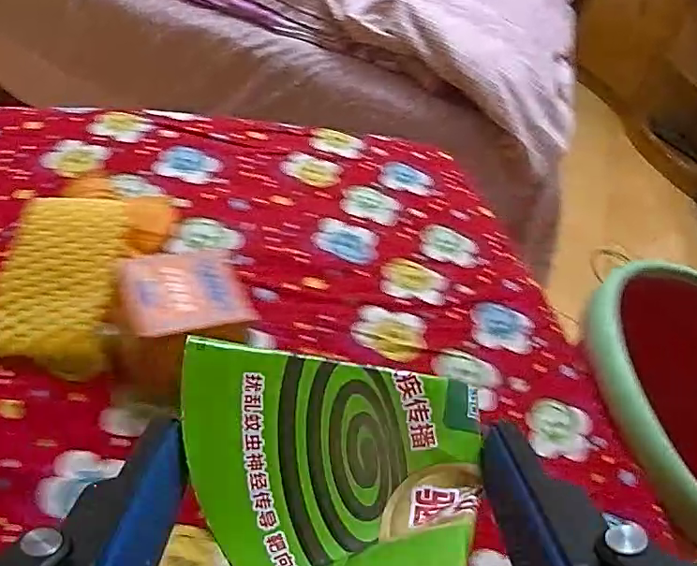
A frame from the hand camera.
The point at (x=551, y=342) and the green coil box at pixel (x=339, y=475): distance? In mm, please. Reply in plain English.
It comes to 261 millimetres.
The point at (x=345, y=339) and the point at (x=313, y=36): distance? In mm, please. Reply in plain English.
It comes to 689 millimetres.
The point at (x=483, y=70) and the point at (x=398, y=314): distance? In mm, please. Reply in plain English.
It comes to 571 millimetres.
The point at (x=29, y=539) and the point at (x=688, y=442): distance? In mm, please. Reply in plain English.
It comes to 567 millimetres.
Depth of the green coil box at pixel (x=339, y=475) from the viewer? In mm, please. Reply in plain English.
Maybe 108 millimetres.
In terms of depth, which comes first from the camera: the point at (x=483, y=70) or the point at (x=29, y=539)? Reply in plain English.
The closer one is the point at (x=29, y=539).
